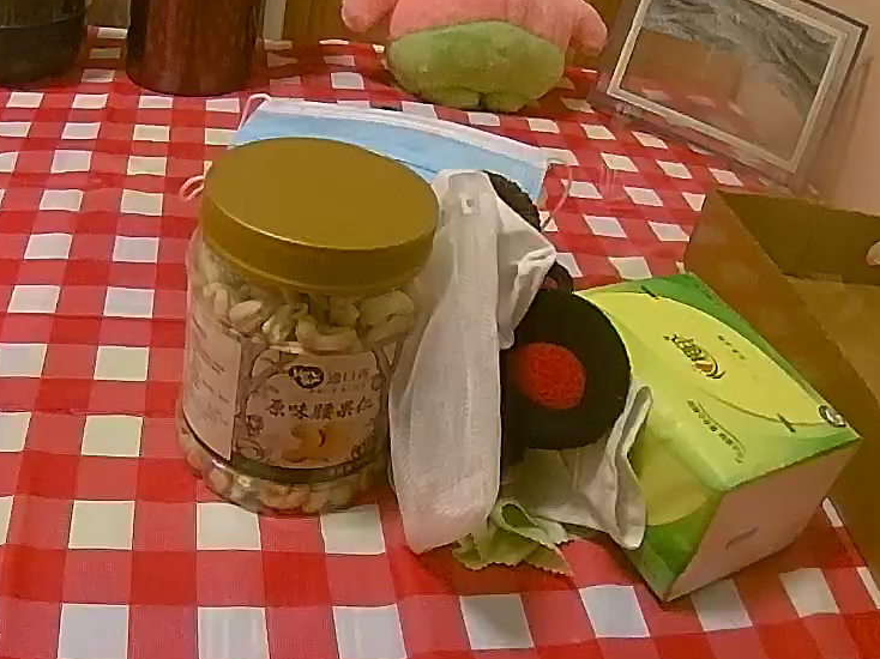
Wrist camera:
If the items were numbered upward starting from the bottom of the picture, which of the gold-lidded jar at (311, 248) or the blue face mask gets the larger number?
the blue face mask
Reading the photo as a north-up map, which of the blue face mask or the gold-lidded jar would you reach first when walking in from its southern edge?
the gold-lidded jar
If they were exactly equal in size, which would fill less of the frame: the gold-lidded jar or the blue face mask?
the blue face mask
